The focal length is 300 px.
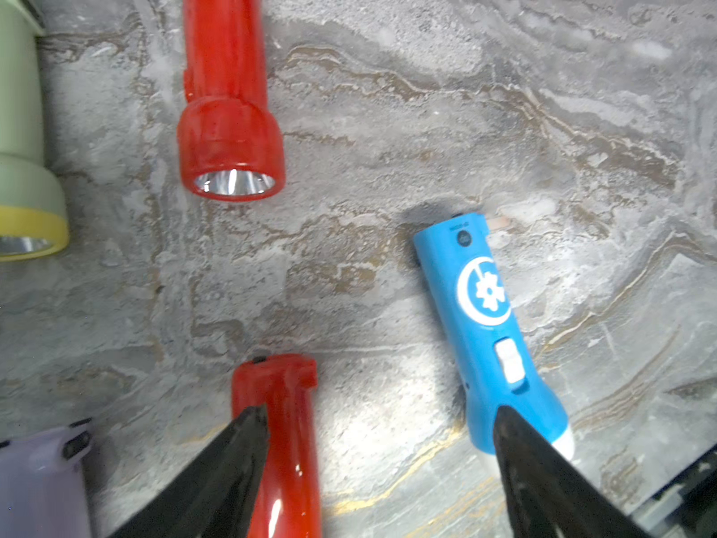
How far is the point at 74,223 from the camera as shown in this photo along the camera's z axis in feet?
0.530

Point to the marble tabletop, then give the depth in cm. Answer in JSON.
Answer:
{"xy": [608, 139], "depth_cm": 18.7}

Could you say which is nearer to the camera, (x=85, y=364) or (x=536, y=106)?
(x=85, y=364)

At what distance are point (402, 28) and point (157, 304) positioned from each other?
205mm

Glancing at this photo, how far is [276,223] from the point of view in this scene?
16.9cm

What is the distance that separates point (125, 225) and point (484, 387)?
0.195 m

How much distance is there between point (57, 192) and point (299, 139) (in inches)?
4.38

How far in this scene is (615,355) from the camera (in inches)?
7.13

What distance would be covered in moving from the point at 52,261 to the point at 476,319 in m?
0.209

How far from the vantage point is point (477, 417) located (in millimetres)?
144

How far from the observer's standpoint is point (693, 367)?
185mm

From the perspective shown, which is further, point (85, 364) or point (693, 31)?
point (693, 31)

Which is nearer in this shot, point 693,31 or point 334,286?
point 334,286

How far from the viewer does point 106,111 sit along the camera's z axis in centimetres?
16.4

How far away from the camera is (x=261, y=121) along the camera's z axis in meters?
0.134

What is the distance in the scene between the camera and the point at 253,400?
0.440 ft

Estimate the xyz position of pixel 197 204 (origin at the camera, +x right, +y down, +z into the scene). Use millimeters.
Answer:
(-85, -33, 167)

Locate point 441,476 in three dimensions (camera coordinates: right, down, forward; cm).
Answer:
(4.7, 10.8, 17.0)
